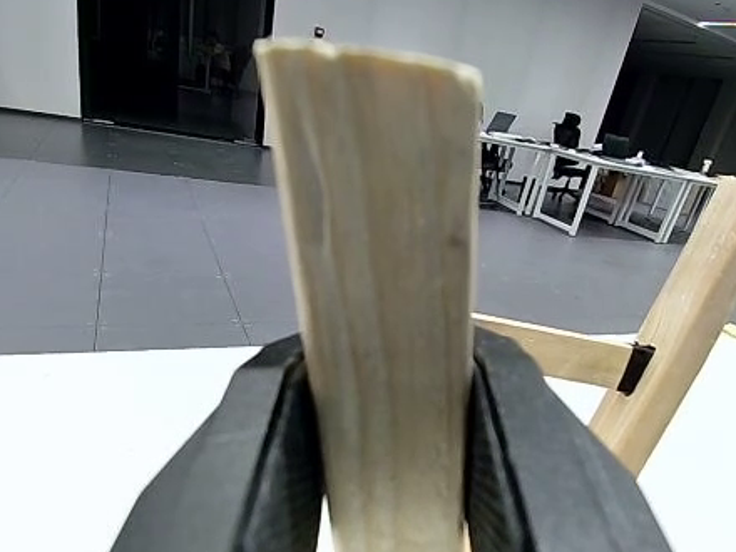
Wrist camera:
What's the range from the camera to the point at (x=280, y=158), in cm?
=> ~6.6 cm
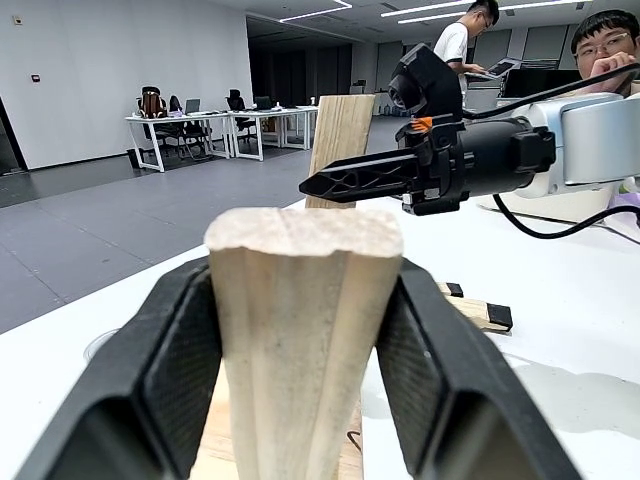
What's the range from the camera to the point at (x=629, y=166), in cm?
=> ~18.3 cm
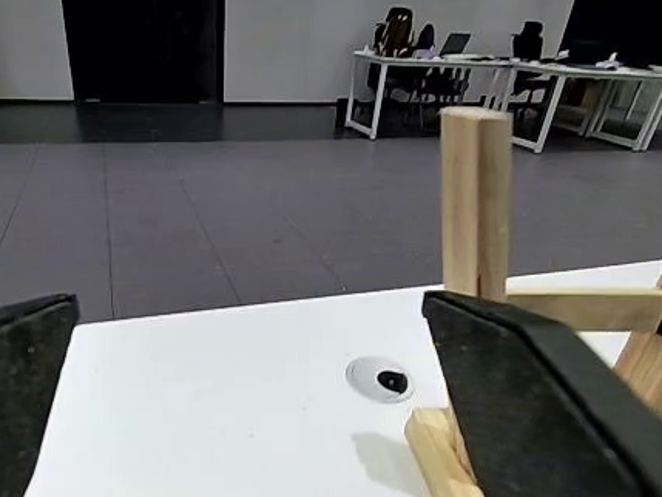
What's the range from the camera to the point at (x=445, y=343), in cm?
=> ~9.2 cm
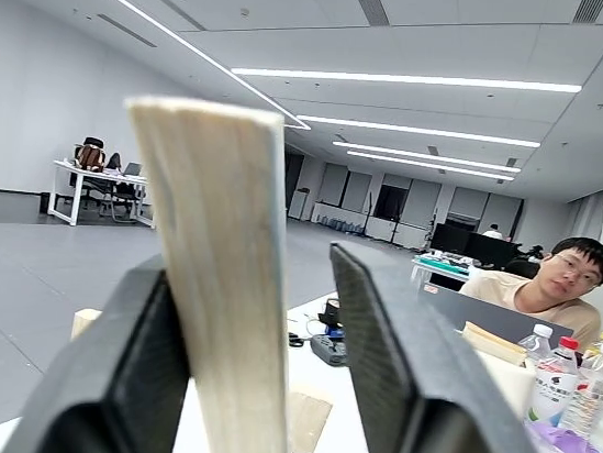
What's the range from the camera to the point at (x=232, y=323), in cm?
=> ~7.3 cm
